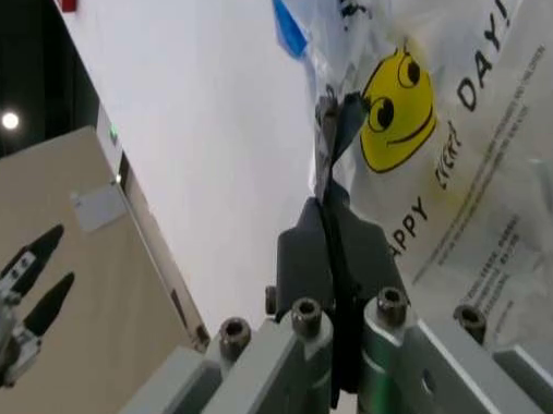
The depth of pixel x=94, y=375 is 1.85 m.
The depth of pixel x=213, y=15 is 0.65 m.
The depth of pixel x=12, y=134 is 3.86 m.
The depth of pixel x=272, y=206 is 0.67 m.
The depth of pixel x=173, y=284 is 2.24 m.
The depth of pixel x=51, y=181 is 2.19 m.
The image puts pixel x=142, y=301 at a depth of 2.12 m.
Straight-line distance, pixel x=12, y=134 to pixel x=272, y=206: 4.30 m.
